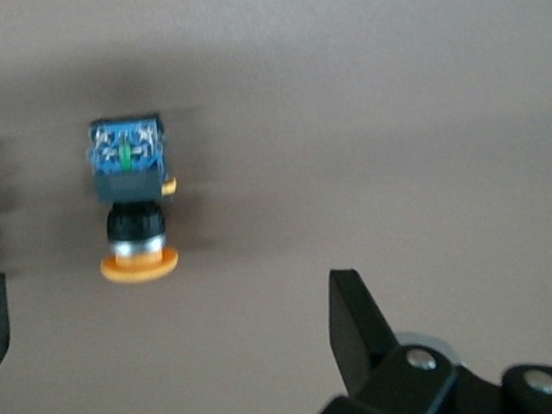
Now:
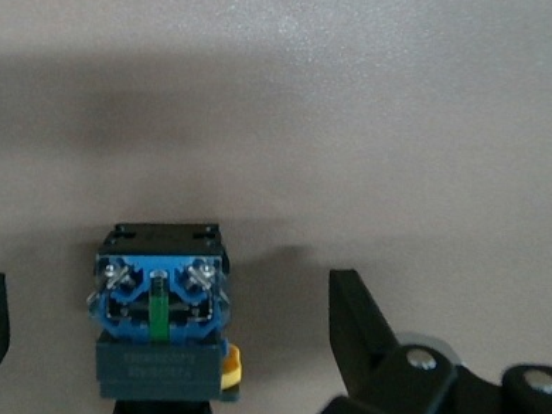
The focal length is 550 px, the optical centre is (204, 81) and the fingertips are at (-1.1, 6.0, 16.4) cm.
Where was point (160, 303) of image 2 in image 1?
[125, 150]
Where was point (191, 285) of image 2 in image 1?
[141, 140]
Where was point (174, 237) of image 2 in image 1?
[133, 118]
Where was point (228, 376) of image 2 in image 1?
[166, 187]
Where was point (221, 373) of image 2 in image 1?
[161, 185]
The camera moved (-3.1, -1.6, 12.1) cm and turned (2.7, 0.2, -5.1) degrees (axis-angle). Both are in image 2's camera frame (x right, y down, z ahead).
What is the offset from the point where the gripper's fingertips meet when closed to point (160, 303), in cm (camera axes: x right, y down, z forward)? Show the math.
Same point in image 1: (125, 150)
Lens distortion: small
With the camera's turn undone = (125, 150) rotated by (-2.7, -0.2, 5.1) degrees = (115, 169)
Disparity in y = 169 - 303 = -134 px
Pixels from centre = 169 - 81 = 88 px
Depth = (focal length * move down - pixels from centre * move ahead) / disparity = (550 * (-1.6) - 88 * 12.1) / (-134) = (-880 - 1064.8) / (-134) = -1944.8 / (-134) = 14.5 cm
Right of the camera = (x - centre x) * depth / focal length = (160 - 204) * 14.5 / 550 = -1.2 cm
Down from the camera = (y - centre y) * depth / focal length = (303 - 81) * 14.5 / 550 = 5.9 cm
From the fingertips = (right, down, depth) - fingertips = (-1.2, 5.9, 14.5) - (-1.1, 6.0, 16.4) = (-0.1, -0.1, -1.9) cm
If I closed now, would that point be between the fingertips? yes
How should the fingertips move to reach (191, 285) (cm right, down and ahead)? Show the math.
Same point in image 1: (141, 140)
Lens distortion: small
With the camera's turn undone = (141, 140) rotated by (-2.7, -0.2, 5.1) degrees = (132, 160)
Disparity in y = 160 - 285 = -125 px
Pixels from centre = 160 - 81 = 79 px
Depth = (focal length * move down - pixels from centre * move ahead) / disparity = (550 * (-1.6) - 79 * 12.1) / (-125) = (-880 - 955.9) / (-125) = -1835.9 / (-125) = 14.7 cm
Right of the camera = (x - centre x) * depth / focal length = (191 - 204) * 14.7 / 550 = -0.3 cm
Down from the camera = (y - centre y) * depth / focal length = (285 - 81) * 14.7 / 550 = 5.5 cm
From the fingertips = (right, down, depth) - fingertips = (-0.3, 5.5, 14.7) - (-1.1, 6.0, 16.4) = (0.8, -0.5, -1.7) cm
If I closed now, would that point be between the fingertips? yes
